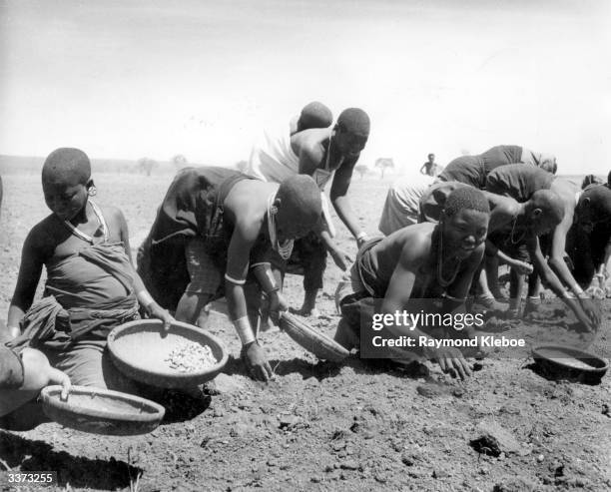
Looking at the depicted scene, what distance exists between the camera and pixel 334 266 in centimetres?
721

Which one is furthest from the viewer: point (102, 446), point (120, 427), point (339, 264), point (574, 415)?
point (339, 264)

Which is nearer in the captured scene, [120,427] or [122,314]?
[120,427]

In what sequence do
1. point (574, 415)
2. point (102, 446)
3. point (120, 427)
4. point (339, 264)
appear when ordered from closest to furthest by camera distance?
point (120, 427) < point (102, 446) < point (574, 415) < point (339, 264)

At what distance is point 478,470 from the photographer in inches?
116

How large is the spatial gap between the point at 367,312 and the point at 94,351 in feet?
5.43

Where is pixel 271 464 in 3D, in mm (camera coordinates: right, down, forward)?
(-157, 999, 2910)

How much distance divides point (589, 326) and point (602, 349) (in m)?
0.20

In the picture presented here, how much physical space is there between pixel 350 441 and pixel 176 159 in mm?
20632

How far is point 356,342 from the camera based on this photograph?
13.5ft

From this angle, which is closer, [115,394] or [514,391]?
[115,394]

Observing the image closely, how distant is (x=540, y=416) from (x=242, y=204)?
203 cm

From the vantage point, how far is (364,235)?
189 inches

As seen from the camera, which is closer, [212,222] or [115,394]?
[115,394]

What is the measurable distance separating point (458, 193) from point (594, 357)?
5.09 feet

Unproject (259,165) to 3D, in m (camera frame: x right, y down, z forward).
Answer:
(-0.37, -0.65, 5.09)

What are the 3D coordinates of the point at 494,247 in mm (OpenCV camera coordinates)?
(1458, 15, 4906)

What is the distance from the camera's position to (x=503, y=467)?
118 inches

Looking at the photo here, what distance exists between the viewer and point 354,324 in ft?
13.5

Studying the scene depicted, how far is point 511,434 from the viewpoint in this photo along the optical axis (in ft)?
10.8

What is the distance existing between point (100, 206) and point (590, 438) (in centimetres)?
292

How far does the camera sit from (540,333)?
4.83 m

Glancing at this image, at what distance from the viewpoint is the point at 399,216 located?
5.40 meters
